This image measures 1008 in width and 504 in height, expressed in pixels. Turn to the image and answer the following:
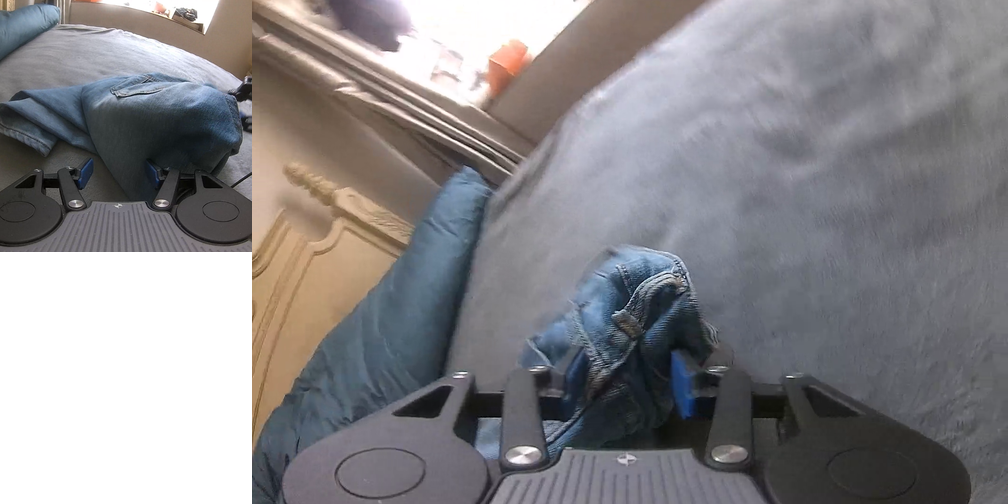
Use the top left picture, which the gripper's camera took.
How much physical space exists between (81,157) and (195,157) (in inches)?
5.64

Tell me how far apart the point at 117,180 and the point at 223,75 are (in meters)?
0.83

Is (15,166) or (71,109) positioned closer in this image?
(15,166)

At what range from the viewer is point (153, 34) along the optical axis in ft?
3.95

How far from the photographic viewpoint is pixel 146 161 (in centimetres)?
13.1

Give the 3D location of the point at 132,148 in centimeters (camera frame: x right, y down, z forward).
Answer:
(0.6, 2.2, 14.4)

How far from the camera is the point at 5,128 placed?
0.510 feet

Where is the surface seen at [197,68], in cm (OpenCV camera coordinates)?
(33.0, -26.3, 56.6)

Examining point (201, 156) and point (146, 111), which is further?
point (146, 111)

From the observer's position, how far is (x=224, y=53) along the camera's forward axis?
1185mm

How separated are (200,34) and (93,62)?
1373 millimetres

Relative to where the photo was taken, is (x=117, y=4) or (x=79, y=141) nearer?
(x=79, y=141)

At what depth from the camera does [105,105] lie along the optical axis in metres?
0.17

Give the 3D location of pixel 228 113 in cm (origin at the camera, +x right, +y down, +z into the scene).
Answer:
(8.1, -1.0, 9.4)

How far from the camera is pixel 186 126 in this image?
4.49 inches

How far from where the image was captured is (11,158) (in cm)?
15.5

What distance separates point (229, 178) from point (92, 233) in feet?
0.94

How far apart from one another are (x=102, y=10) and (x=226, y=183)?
5.031 feet

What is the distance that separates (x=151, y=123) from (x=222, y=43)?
1.68 meters

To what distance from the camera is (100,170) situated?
183mm

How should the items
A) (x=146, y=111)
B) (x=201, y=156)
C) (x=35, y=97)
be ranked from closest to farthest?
(x=201, y=156), (x=146, y=111), (x=35, y=97)

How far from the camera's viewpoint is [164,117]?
120 millimetres

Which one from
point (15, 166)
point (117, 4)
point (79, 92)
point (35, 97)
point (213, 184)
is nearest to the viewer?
point (213, 184)
